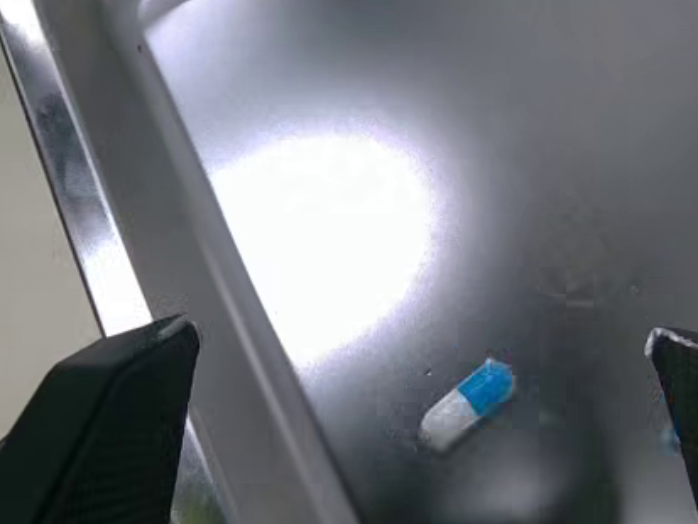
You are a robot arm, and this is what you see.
Prompt: distance from the tray at pixel (401, 134) to the blue-white capsule at pixel (487, 387)?
(A) 2.7 inches
(B) 1.5 inches
(C) 0.9 inches
Response: (A)

Prompt: real length of the blue-white capsule at pixel (487, 387) in inches?
Response: 1.0 inches.

Prompt: Is the blue-white capsule at pixel (487, 387) farther from the camera than the tray at pixel (401, 134), or is it the other way around?
(A) the tray
(B) the blue-white capsule
Response: (A)

